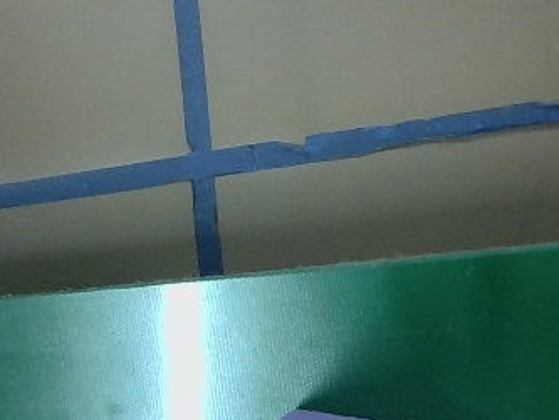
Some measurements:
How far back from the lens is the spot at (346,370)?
About 20.0 cm.
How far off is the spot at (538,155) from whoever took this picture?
About 25.3 cm.
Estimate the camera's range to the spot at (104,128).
About 30.8 cm.
